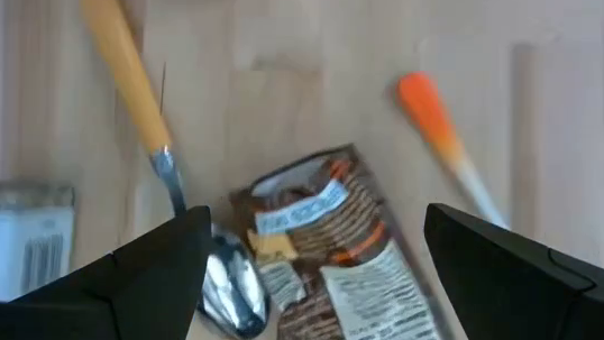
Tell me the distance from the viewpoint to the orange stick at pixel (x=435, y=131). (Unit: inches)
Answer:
around 6.6 in
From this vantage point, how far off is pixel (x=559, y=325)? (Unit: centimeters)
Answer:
around 6.7 cm
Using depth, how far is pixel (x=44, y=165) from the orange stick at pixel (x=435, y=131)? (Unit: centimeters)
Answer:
around 19.1 cm
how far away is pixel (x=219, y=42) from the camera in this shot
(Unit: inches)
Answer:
around 6.9 in
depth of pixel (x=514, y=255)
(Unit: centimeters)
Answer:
around 7.8 cm
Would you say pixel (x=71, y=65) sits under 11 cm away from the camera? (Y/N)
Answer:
N
